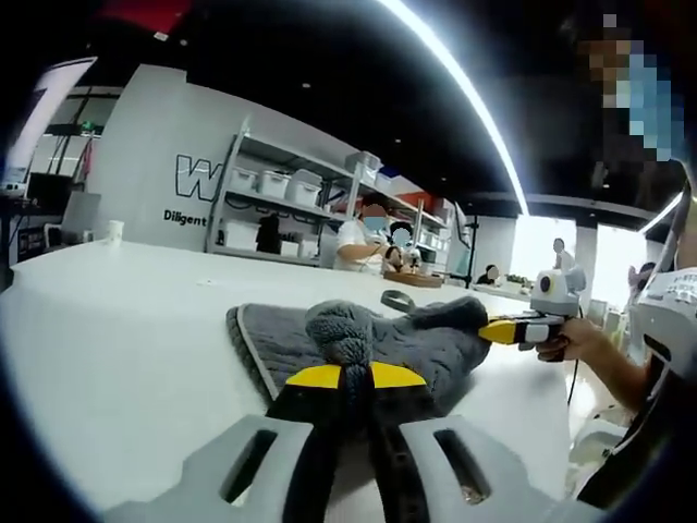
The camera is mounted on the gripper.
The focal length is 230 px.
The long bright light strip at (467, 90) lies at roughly 62.8 in from the camera.
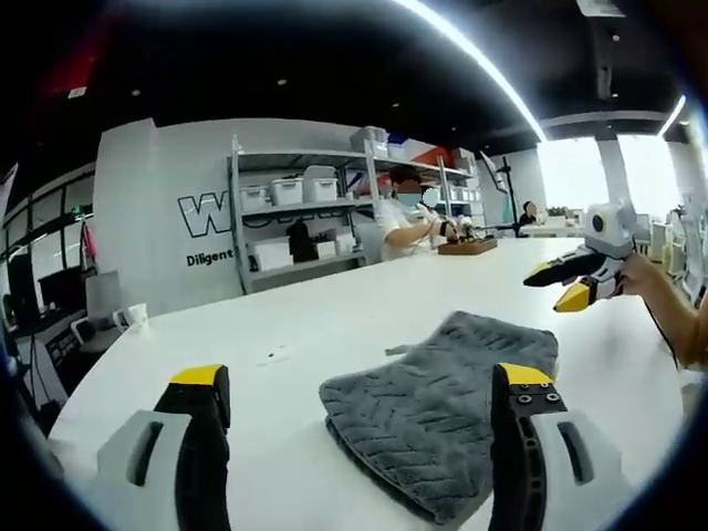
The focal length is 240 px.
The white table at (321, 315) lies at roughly 21.5 in from the camera.
